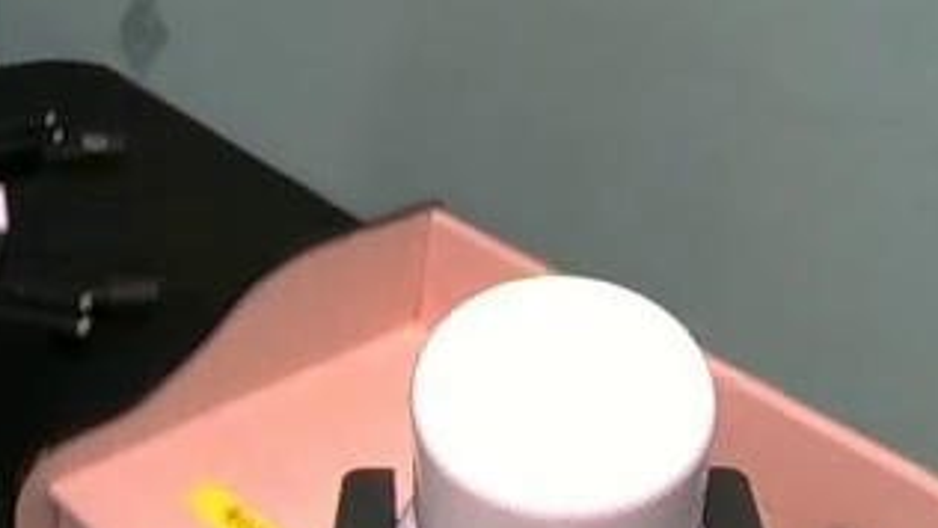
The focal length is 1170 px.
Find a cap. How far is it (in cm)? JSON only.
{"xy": [562, 393], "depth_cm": 12.9}
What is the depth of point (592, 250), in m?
0.653
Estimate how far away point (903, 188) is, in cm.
51.9
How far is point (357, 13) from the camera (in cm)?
74.3
